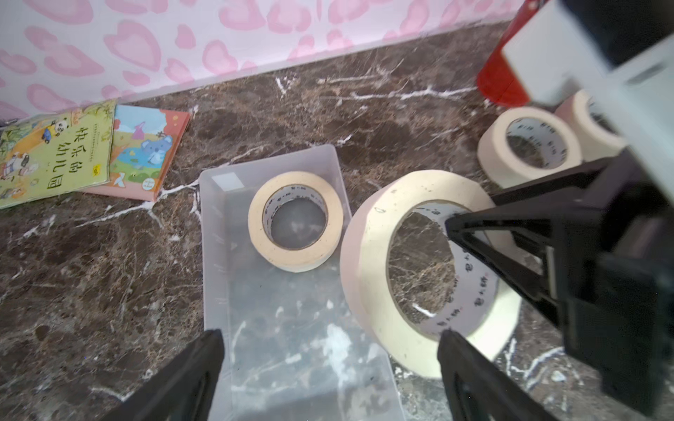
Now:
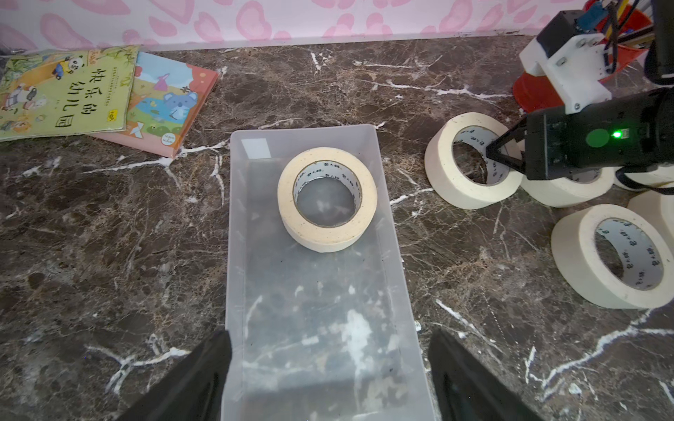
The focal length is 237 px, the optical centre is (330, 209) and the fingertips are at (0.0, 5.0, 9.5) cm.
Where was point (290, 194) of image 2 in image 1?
[259, 222]
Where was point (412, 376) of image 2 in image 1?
[391, 382]
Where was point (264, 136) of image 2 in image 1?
[232, 170]
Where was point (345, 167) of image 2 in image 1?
[311, 188]
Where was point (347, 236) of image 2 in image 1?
[316, 255]
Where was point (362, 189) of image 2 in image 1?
[328, 207]
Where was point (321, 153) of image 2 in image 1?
[287, 179]
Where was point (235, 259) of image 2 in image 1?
[214, 291]
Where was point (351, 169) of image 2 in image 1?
[316, 190]
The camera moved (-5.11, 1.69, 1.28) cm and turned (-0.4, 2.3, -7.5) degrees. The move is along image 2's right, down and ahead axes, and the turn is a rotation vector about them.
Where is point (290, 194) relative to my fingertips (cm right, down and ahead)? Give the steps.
Match in image 1: (259, 222)
Lens distortion: small
With the camera's turn undone = (259, 222) rotated by (0.4, -2.3, 7.5) degrees = (248, 210)
Disparity in x = 248 − 290 = -42 px
Pixels from centre = 248 − 330 = -82 px
Depth = (focal length × move right − pixels from centre × move ahead) / disparity = (237 × (-5.11) − (-82) × 1.28) / (-42) = (-1211.07 − (-104.96)) / (-42) = -1106.11 / (-42) = 26.3 cm
Right of the camera ≈ -4.4 cm
Down from the camera ≈ -1.5 cm
From the fingertips = (right, down, depth) − fingertips = (-4.4, -1.5, 26.3) − (0.0, 5.0, 9.5) = (-4.4, -6.5, 16.8) cm
Would the fingertips close on that exact spot? no
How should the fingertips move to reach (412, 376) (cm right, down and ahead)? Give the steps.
Match in image 1: (391, 382)
Lens distortion: small
With the camera's turn undone = (391, 382) rotated by (0.4, -2.3, 7.5) degrees = (358, 384)
Disparity in x = 358 − 412 = -54 px
Pixels from centre = 358 − 330 = 28 px
Depth = (focal length × move right − pixels from centre × move ahead) / disparity = (237 × (-5.11) − 28 × 1.28) / (-54) = (-1211.07 − 35.84) / (-54) = -1246.91 / (-54) = 23.1 cm
Right of the camera ≈ 8.0 cm
Down from the camera ≈ 15.3 cm
From the fingertips = (right, down, depth) − fingertips = (8.0, 15.3, 23.1) − (0.0, 5.0, 9.5) = (8.0, 10.3, 13.6) cm
Would the fingertips close on that exact spot? no
